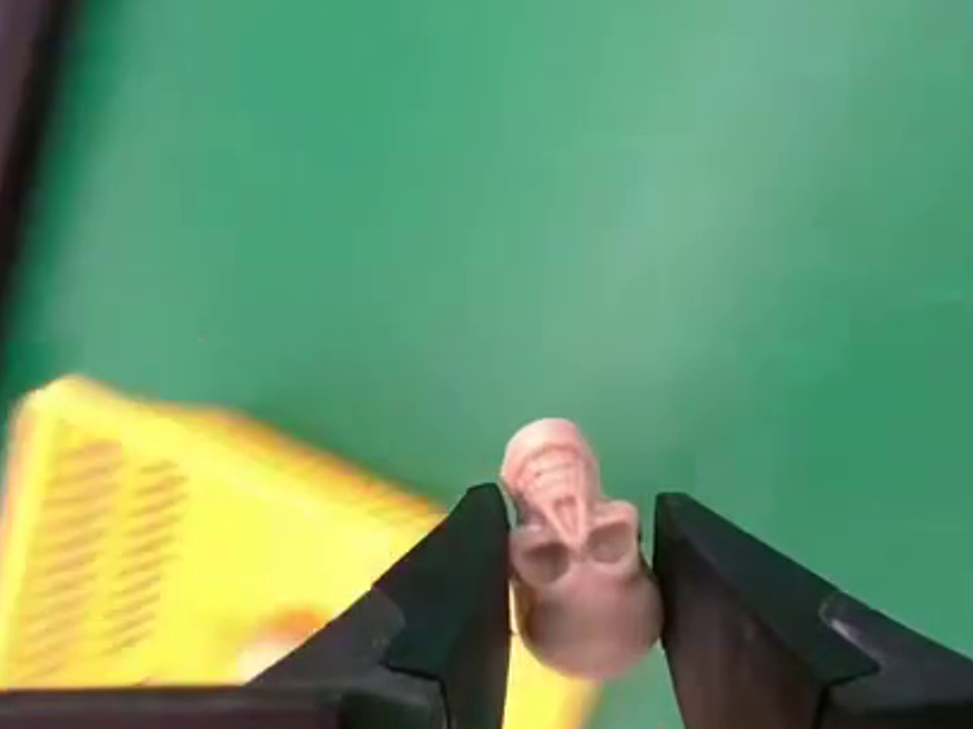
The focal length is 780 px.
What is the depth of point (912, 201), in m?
0.18
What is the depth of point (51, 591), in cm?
17.3
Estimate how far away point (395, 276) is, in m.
0.21
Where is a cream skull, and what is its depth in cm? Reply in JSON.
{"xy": [574, 603], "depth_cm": 9.0}
